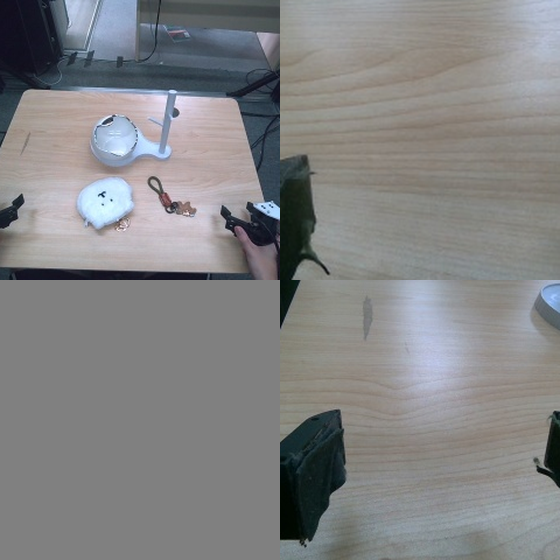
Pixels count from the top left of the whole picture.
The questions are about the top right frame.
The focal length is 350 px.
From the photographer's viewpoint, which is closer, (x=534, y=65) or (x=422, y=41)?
(x=534, y=65)

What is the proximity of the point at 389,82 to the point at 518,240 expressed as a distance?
9.7 centimetres

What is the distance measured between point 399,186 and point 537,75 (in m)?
0.082

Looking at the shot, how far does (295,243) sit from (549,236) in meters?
0.079

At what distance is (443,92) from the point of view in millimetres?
164

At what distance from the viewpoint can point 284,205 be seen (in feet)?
0.253

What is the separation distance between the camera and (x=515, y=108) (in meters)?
0.151

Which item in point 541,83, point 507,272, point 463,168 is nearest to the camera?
point 507,272

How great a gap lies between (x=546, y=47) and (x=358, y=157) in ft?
0.340

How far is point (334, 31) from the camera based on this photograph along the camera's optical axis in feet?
0.690

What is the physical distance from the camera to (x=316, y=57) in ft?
0.646

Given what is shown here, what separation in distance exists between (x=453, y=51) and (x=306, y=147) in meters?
0.086

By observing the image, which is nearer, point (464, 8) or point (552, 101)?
point (552, 101)

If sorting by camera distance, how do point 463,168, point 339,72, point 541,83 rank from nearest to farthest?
point 463,168, point 541,83, point 339,72

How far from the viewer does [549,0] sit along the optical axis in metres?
0.197

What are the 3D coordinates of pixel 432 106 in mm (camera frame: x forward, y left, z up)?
(159, -6, 15)

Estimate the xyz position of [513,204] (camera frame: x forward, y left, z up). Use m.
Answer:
(0.123, -0.033, -0.023)

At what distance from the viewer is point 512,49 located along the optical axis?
0.175m

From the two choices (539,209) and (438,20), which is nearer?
(539,209)

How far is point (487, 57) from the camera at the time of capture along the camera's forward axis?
0.572ft

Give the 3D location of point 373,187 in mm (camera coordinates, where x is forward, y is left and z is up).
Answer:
(136, 18, -19)

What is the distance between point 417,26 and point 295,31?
77 mm

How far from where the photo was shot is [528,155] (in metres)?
0.135
